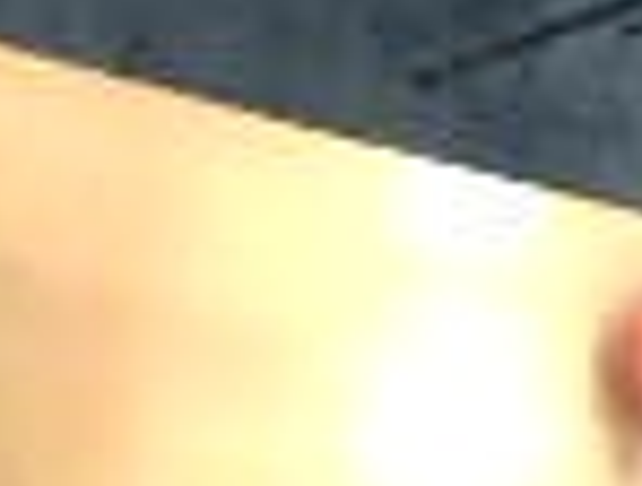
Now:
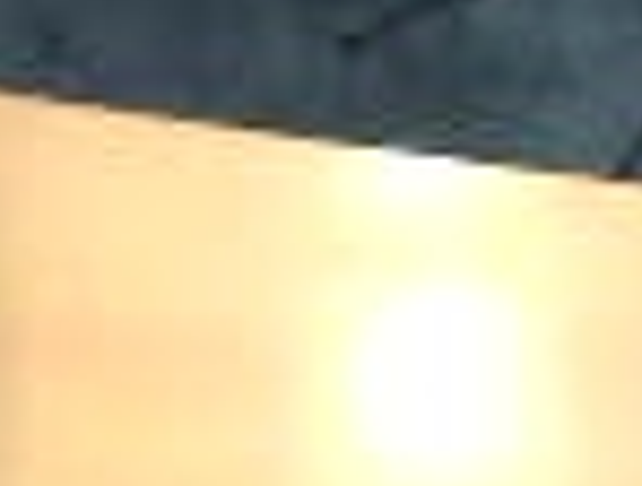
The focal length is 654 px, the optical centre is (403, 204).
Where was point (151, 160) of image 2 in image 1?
[304, 166]
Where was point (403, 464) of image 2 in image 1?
[505, 472]
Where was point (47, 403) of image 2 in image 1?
[189, 384]
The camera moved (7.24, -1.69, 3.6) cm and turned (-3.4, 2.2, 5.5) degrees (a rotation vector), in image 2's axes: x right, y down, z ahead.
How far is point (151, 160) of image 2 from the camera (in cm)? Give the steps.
Match in image 1: (304, 166)
Lens distortion: too large to triangulate
Depth ≈ 39.7 cm
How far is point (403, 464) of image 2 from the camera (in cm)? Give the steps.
Match in image 1: (505, 472)
Lens distortion: too large to triangulate
Depth ≈ 42.1 cm
